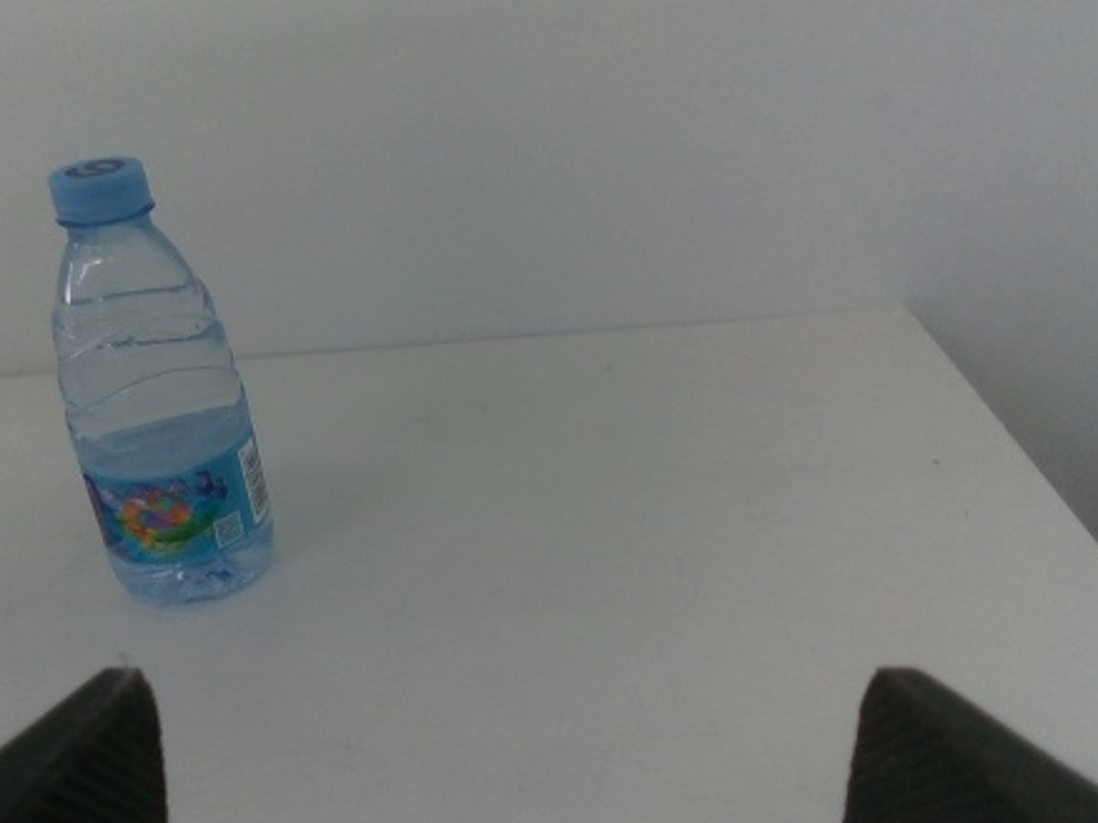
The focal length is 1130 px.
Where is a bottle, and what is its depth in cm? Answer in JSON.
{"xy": [154, 390], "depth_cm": 41.0}
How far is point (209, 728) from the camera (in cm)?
38.3
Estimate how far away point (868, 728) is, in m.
0.113
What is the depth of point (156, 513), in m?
0.426
